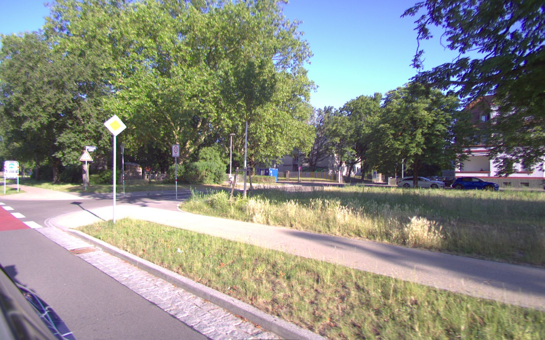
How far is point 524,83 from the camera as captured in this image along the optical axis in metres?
7.38

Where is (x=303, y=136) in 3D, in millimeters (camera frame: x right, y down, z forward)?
(5496, -4930, 44080)

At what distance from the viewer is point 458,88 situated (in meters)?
8.52

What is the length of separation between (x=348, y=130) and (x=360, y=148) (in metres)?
5.21

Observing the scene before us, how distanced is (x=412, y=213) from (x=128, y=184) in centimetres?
2284

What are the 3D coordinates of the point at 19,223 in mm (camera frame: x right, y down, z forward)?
(-6864, 1476, 7824)

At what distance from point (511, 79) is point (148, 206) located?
12.2m

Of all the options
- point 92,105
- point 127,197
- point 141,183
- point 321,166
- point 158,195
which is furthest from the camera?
point 321,166

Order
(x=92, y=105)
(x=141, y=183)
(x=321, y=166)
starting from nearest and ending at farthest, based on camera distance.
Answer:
(x=92, y=105)
(x=141, y=183)
(x=321, y=166)

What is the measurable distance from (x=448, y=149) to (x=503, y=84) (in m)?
21.5

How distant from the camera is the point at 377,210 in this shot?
24.9ft

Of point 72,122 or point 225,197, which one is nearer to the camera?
point 225,197

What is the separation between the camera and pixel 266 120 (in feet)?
98.2

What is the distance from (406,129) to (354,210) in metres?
23.8

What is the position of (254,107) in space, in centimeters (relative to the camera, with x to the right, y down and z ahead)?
(-56, -246, 1156)

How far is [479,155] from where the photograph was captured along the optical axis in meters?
38.5

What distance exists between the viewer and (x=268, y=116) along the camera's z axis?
29.7m

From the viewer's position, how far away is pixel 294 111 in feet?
118

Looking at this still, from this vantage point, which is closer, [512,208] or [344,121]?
[512,208]

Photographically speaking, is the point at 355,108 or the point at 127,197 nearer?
the point at 127,197

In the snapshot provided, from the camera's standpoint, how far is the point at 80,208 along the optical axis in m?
10.8

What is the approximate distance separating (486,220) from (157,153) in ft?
171

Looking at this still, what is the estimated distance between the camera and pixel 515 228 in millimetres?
5549
